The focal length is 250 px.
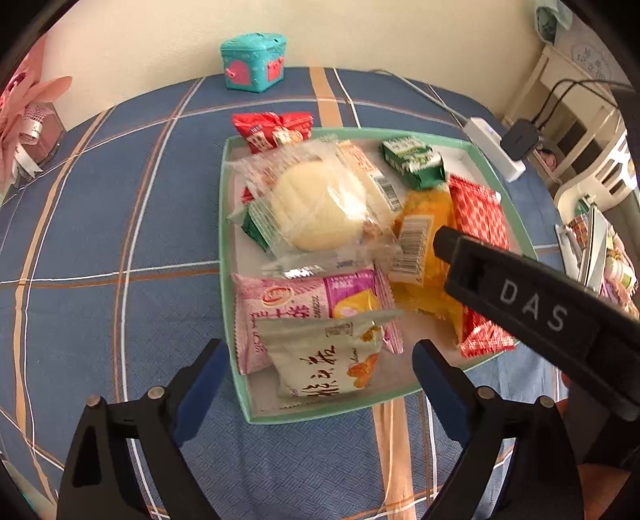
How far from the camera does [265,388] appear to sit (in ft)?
0.491

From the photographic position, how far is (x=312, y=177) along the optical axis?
13.3cm

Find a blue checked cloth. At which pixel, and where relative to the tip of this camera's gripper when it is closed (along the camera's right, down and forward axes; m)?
(120, 224), offset (-0.198, -0.085, 0.053)

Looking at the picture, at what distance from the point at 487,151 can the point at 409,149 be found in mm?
206

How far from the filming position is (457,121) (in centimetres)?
31.0

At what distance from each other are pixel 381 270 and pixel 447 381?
0.095 meters

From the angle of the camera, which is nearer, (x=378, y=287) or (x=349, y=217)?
(x=349, y=217)

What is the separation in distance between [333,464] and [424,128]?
389 mm

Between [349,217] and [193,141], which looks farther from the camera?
[193,141]

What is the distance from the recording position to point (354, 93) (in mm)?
287

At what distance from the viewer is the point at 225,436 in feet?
0.440

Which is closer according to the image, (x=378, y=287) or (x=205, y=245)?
(x=378, y=287)

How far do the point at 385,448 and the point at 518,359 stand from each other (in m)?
0.158

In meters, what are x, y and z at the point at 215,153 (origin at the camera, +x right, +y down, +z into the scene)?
(-0.109, -0.129, 0.221)

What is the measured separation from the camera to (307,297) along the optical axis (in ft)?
0.452

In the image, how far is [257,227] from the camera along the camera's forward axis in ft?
0.551

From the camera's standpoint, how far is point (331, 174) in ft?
0.439

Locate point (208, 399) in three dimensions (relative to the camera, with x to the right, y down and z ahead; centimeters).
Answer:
(-4.4, 5.0, 8.2)
